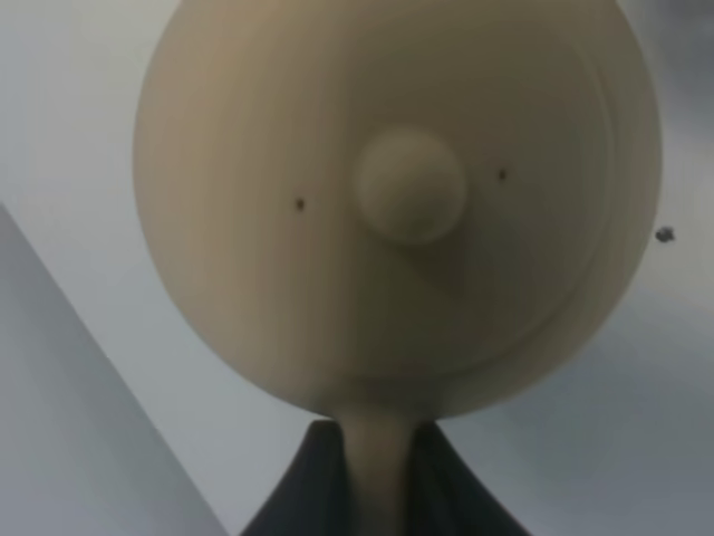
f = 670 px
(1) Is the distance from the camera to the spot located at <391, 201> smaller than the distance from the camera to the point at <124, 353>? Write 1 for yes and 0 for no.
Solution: 1
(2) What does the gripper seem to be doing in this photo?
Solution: It seems to be gripping or handling a round beige object by its narrow stem.
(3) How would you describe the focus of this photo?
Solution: Soft and somewhat blurry
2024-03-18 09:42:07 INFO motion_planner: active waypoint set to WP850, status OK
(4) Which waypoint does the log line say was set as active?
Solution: WP850
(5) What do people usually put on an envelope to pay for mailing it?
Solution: A postage stamp
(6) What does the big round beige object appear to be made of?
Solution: It seems to be made of smooth plastic or a similar hard material.
